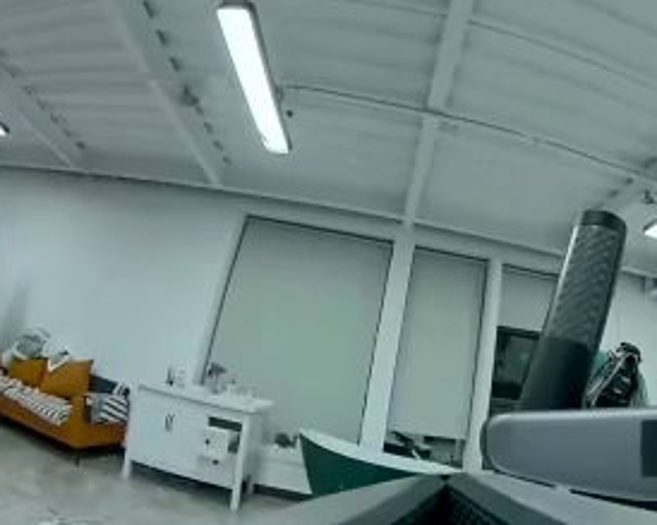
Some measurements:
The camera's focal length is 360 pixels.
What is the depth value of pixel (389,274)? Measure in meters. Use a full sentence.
The depth of pixel (389,274) is 3.49 m.
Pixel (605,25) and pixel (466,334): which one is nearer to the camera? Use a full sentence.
Between pixel (605,25) and pixel (466,334), the one closer to the camera is pixel (605,25).
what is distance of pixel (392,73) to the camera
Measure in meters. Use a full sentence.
The estimated depth of pixel (392,73) from the camera is 2.16 m.
